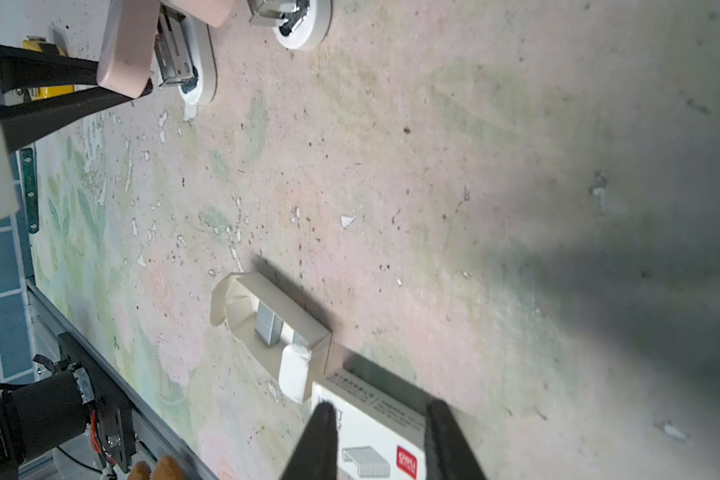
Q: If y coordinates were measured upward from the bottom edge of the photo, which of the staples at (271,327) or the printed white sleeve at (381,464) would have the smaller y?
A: The printed white sleeve
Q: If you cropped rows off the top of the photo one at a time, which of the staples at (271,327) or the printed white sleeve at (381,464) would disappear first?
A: The staples
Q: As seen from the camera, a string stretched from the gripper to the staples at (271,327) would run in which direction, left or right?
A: Left
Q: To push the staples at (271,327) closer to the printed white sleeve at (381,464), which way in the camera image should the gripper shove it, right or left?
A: Right
